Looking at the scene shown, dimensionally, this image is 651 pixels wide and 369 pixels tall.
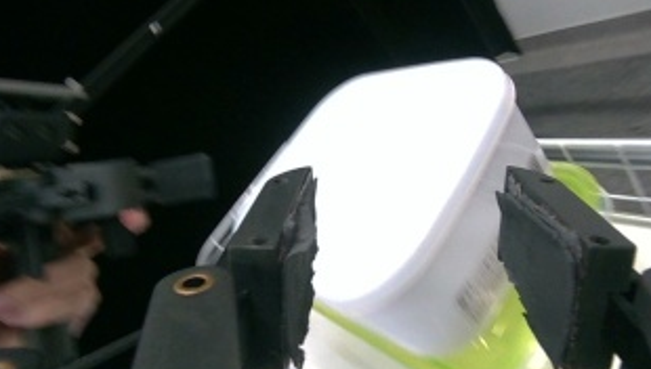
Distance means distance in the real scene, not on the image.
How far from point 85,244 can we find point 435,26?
1280mm

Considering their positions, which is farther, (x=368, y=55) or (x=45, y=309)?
(x=368, y=55)

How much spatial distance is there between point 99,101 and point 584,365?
1.169 m

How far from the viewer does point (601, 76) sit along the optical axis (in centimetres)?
144.5

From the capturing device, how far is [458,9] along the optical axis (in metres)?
1.276

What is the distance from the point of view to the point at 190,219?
47.61 inches

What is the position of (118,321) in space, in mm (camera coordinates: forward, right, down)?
(1172, -501, 336)

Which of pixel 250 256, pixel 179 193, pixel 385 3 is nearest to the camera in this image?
pixel 250 256

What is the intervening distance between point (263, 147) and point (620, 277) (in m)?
1.247

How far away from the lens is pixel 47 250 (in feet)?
0.862

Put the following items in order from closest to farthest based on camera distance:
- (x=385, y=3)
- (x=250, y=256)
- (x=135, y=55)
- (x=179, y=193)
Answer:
(x=250, y=256) < (x=179, y=193) < (x=135, y=55) < (x=385, y=3)

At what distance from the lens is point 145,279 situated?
118.6 centimetres

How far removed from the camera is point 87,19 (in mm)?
1068

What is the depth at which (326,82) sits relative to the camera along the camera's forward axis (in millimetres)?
1361

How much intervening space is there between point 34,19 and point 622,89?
1.595 metres

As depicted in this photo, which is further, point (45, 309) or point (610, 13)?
point (610, 13)

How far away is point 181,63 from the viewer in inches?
45.49

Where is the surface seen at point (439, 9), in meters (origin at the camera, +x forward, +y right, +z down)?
(1.304, 0.337, -0.515)

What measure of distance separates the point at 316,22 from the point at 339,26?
0.078 meters

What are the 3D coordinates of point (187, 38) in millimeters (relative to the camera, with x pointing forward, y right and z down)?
(1154, -335, -360)

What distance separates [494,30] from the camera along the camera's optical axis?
177.1 centimetres
